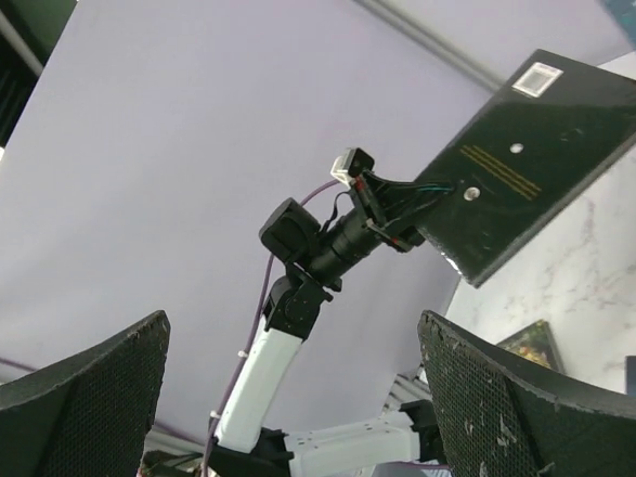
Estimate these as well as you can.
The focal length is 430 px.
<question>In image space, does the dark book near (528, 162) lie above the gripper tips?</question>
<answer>yes</answer>
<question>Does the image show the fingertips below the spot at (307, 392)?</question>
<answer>no</answer>
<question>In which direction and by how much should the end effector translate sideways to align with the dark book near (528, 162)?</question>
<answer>right: 218 millimeters</answer>
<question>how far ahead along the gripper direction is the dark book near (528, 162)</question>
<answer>about 241 millimeters</answer>
